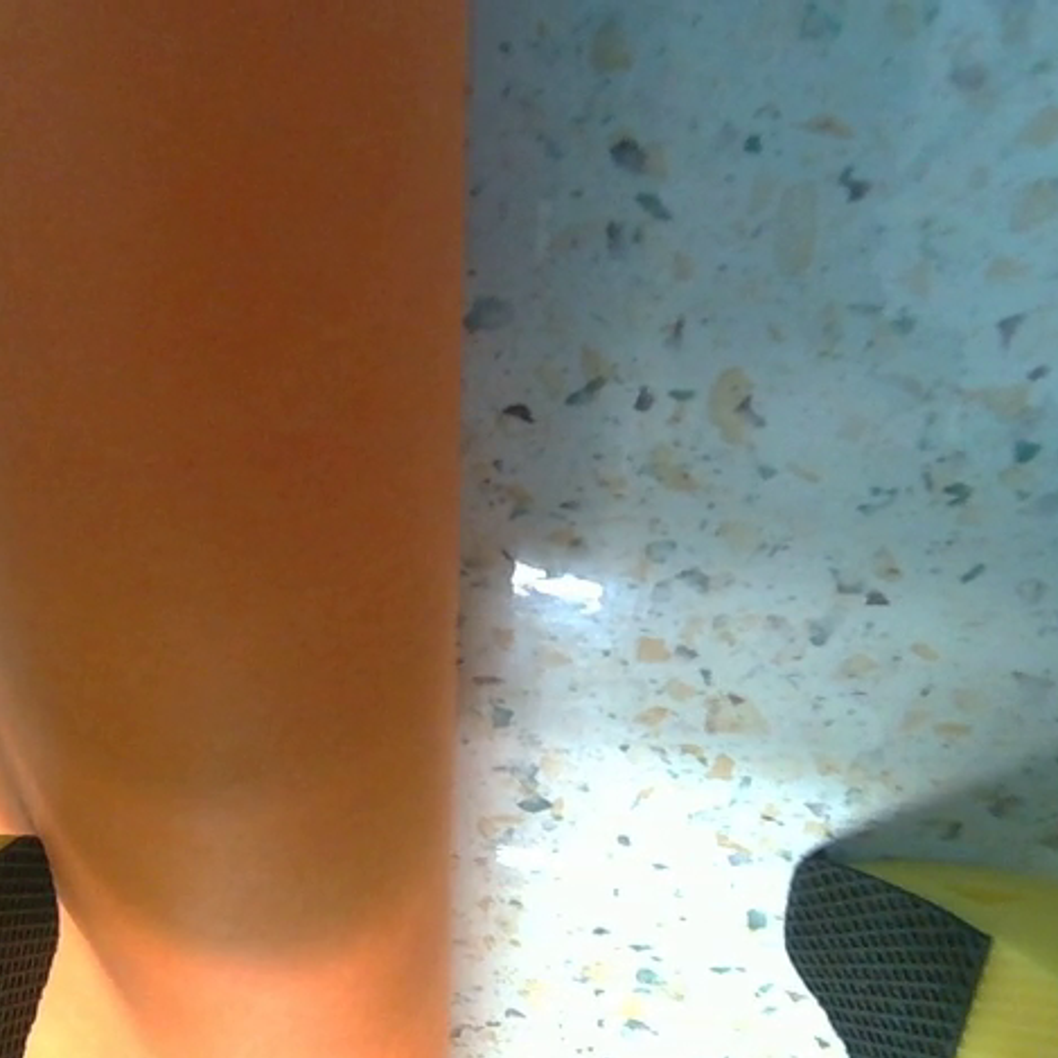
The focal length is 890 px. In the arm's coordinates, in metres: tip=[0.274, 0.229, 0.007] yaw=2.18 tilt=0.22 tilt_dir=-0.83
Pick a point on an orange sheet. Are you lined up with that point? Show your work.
Orange sheet: at (80, 287)
Where the gripper would land: (446, 856)
Offset right in the picture ≈ -0.027 m
Offset up in the picture ≈ 0.061 m
Picture right, in the arm's axes = (cos(yaw), sin(yaw)) = (cos(2.18), sin(2.18)) = (-0.572, 0.820)
Picture up, in the arm's axes = (-sin(yaw), cos(yaw)) = (-0.820, -0.572)
Move = offset right × picture right + offset up × picture up = -0.027 × (-0.572, 0.820) + 0.061 × (-0.820, -0.572) = (-0.035, -0.057) m
New position = tip + move = (0.274, 0.229) + (-0.035, -0.057) = (0.239, 0.172) m
Distance to move = √((-0.035)² + (-0.057)²) = 0.067 m
Lined up (within 0.02 m)? 0.067 ≥ 0.02, so no
